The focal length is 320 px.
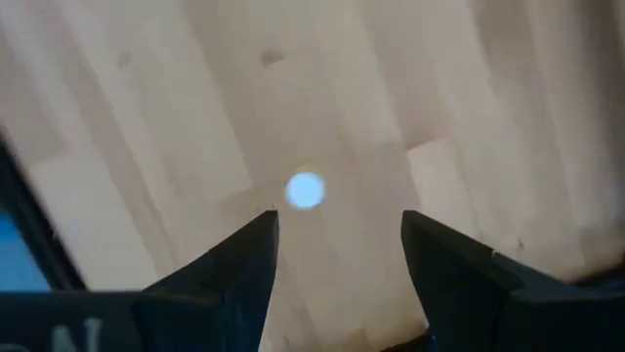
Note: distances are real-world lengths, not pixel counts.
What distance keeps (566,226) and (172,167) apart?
0.389 m

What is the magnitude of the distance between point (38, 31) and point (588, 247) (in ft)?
1.809

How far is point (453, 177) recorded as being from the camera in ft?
0.990

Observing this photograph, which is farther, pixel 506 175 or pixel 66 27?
pixel 506 175

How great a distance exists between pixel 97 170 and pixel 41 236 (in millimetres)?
81

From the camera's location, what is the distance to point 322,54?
0.278 meters

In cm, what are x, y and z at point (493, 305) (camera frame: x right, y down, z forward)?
(3.7, 2.7, 6.4)

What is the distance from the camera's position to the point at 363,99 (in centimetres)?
28.6

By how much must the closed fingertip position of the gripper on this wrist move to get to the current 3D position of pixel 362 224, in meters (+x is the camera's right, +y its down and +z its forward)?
(0.039, 0.029, 0.195)

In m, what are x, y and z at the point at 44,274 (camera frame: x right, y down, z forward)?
(-0.247, 0.092, 0.291)

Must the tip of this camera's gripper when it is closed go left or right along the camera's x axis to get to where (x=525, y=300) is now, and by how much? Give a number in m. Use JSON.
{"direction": "right", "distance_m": 0.028}

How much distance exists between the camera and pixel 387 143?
29.3 centimetres

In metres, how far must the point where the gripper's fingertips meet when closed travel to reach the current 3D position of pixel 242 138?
0.197

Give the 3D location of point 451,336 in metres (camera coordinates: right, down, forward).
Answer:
(0.036, 0.041, 0.079)

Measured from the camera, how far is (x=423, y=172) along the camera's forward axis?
299 millimetres

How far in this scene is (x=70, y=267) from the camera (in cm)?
29.6

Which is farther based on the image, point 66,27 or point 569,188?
point 569,188

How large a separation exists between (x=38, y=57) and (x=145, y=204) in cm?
15.2

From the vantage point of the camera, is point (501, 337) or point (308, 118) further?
point (308, 118)

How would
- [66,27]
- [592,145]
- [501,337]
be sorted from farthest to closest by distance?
[592,145] → [66,27] → [501,337]

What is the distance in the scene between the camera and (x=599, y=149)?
11.96 inches

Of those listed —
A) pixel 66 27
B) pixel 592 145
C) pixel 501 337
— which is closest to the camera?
pixel 501 337

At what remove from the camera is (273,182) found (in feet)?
0.962

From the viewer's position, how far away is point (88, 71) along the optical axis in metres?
0.270

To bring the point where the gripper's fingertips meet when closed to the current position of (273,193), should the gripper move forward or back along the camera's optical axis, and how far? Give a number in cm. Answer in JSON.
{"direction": "forward", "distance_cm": 18.6}

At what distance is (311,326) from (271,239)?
0.261m

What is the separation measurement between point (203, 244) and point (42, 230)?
14.6cm
